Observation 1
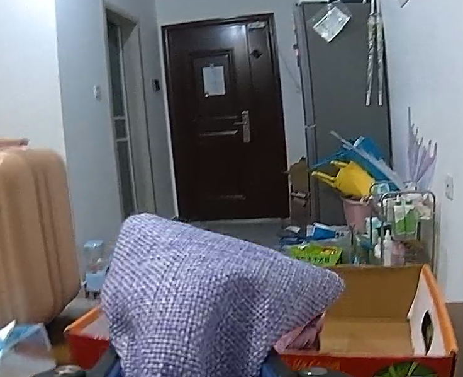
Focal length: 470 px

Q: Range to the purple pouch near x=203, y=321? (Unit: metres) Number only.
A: 0.11
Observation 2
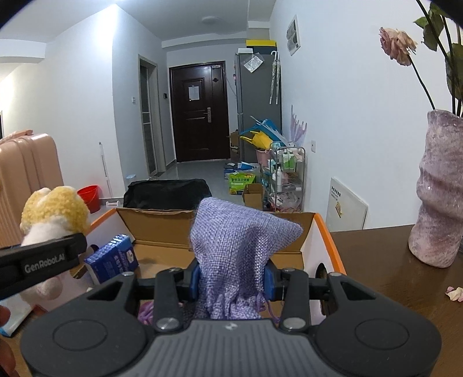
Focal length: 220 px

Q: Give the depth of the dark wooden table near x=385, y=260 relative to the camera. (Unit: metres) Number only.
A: 0.27
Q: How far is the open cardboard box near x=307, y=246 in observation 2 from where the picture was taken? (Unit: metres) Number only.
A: 0.29
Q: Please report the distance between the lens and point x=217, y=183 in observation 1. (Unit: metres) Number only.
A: 4.91
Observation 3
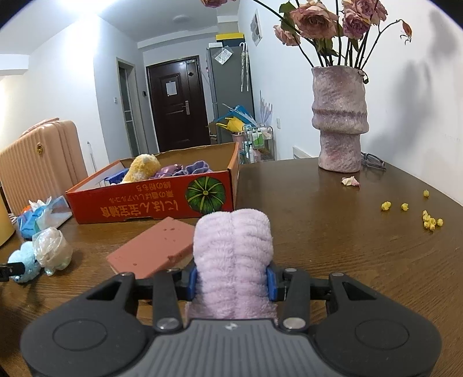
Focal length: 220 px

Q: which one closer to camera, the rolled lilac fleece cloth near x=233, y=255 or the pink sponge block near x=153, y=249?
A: rolled lilac fleece cloth
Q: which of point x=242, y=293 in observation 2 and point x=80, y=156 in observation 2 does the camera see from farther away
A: point x=80, y=156 in observation 2
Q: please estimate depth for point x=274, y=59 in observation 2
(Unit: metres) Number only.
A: 2.19
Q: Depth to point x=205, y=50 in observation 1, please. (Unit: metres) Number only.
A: 4.72
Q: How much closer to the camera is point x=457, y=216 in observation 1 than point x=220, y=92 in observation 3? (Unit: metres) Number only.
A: 0.97
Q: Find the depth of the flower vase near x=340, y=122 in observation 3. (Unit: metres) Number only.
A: 0.38
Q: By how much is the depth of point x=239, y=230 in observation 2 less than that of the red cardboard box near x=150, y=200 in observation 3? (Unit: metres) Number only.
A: 0.20
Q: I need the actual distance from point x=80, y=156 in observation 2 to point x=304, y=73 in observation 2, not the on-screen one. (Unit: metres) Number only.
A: 2.73
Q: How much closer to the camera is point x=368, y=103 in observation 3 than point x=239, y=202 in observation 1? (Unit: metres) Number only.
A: 4.37
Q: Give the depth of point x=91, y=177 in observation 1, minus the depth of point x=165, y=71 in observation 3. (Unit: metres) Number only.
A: -0.67
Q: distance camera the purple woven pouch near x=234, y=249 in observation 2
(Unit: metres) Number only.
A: 0.11
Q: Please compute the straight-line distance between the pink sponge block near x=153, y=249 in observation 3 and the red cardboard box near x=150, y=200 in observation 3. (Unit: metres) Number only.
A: 0.13
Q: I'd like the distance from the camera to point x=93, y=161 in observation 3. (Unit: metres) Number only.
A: 2.40
